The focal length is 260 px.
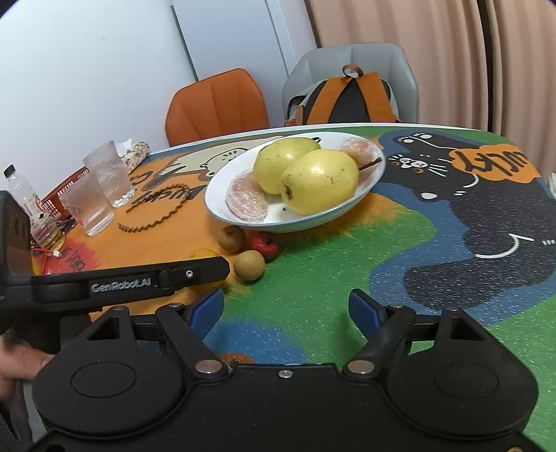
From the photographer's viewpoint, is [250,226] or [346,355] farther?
[250,226]

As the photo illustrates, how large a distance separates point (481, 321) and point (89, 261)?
48.6 cm

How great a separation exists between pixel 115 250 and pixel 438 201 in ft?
1.401

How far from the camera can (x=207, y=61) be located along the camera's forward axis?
103.3 cm

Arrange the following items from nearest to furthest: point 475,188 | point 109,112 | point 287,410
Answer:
point 287,410 < point 475,188 < point 109,112

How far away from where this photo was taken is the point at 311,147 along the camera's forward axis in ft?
0.894

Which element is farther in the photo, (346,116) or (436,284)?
(346,116)

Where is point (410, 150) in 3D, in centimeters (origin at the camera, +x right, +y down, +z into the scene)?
(18.2, -11.4, 33.5)

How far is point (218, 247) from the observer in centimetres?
26.9

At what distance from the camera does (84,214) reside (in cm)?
36.6

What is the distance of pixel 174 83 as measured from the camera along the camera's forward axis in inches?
40.65

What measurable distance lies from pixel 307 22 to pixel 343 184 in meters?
1.375

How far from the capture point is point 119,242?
339 mm

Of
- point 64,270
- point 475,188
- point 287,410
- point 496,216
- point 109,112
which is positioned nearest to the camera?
point 287,410

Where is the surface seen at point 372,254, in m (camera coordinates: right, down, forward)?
(0.074, 0.021, 0.211)

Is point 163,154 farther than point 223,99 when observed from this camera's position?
No

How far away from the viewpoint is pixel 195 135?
109.7 centimetres

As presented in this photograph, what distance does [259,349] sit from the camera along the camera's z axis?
0.169 m

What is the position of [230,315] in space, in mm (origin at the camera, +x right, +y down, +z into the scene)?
(-44, 70, 198)

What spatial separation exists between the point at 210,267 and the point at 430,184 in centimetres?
25.1

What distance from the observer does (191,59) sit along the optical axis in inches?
42.62

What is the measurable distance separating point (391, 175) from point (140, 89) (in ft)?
3.600

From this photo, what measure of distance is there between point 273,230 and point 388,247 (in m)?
0.101
